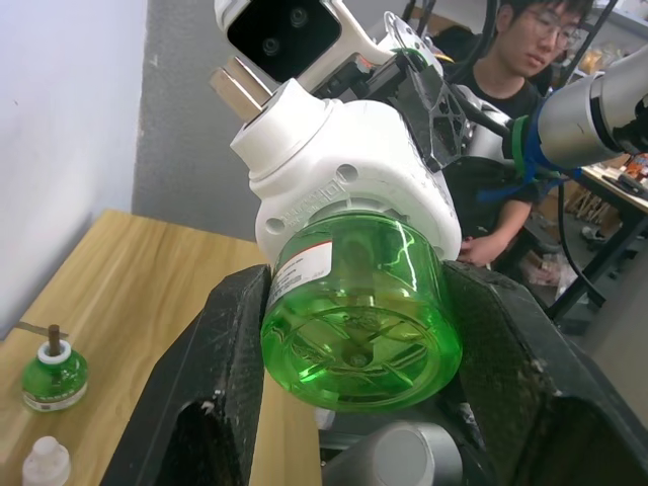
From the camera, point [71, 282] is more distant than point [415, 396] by 0.257m.
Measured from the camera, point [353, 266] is 0.090m away.
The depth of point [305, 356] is 0.087m.
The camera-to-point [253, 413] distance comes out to 0.076m.
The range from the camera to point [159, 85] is 0.594m.
